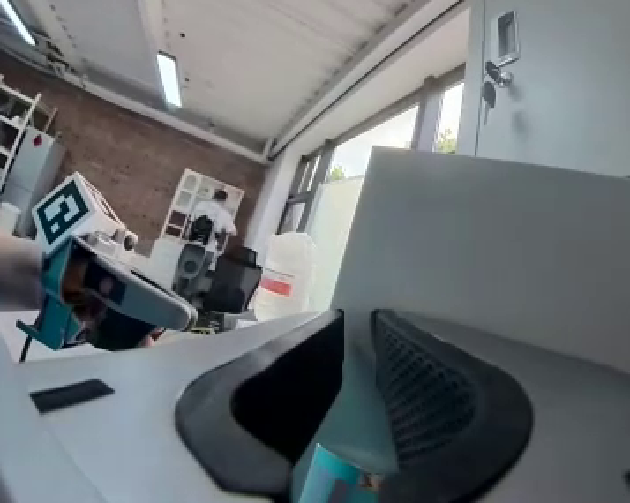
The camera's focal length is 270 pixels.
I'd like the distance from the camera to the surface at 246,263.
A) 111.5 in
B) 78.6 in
A) 111.5 in
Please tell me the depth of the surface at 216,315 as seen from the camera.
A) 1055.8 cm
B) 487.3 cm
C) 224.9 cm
C) 224.9 cm
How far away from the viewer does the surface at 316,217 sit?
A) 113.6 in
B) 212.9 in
A) 113.6 in
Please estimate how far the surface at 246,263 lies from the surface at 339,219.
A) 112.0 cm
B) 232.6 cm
A) 112.0 cm
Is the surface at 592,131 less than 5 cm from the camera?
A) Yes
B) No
B) No
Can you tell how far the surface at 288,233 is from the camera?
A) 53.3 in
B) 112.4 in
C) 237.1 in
A) 53.3 in
